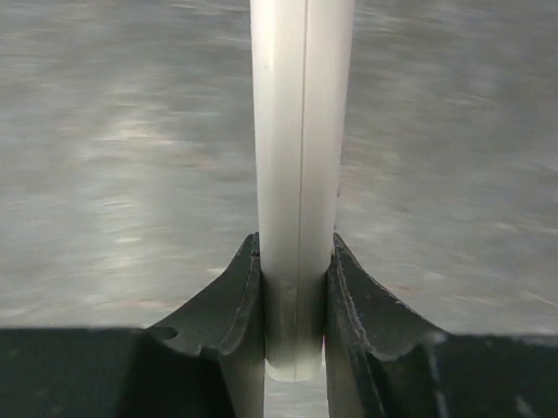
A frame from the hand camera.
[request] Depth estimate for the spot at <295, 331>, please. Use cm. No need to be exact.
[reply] approximately 11 cm
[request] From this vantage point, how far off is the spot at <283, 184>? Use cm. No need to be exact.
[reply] approximately 9 cm
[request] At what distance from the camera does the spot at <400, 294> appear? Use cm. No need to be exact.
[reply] approximately 25 cm
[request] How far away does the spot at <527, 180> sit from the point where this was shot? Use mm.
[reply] approximately 231 mm
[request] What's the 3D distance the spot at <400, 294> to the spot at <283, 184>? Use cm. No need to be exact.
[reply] approximately 17 cm
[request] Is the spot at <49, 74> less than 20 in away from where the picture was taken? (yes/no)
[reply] yes
